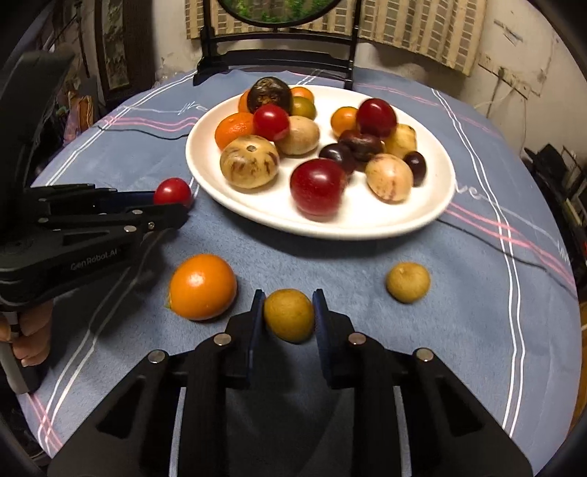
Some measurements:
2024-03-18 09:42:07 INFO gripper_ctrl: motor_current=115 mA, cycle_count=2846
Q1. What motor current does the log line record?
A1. The log line records a motor current of 115 mA.

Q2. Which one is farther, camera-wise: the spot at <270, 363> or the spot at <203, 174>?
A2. spot at <203, 174>

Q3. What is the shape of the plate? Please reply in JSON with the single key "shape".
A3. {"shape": "oval"}

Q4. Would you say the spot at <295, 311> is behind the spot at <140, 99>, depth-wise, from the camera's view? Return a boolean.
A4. false

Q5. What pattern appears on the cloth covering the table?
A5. The cloth is marked with thin, curving stripes in white, pink and a dark colour.

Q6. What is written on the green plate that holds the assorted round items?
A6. The plate holding the assorted round items is white rather than green, and no writing is visible on it.

